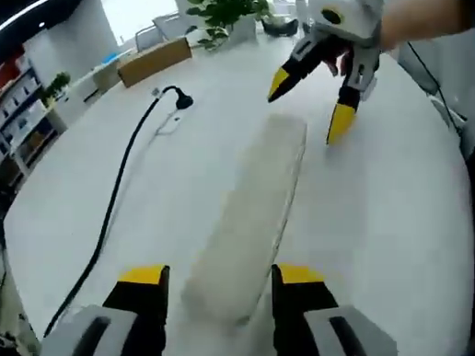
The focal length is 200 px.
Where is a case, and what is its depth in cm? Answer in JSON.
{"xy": [249, 219], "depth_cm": 17.7}
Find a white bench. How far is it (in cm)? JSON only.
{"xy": [373, 231], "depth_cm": 14.8}
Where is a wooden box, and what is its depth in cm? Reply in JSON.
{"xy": [154, 59], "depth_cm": 60.8}
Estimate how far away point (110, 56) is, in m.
2.390
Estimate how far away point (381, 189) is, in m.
0.172
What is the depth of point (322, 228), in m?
0.168
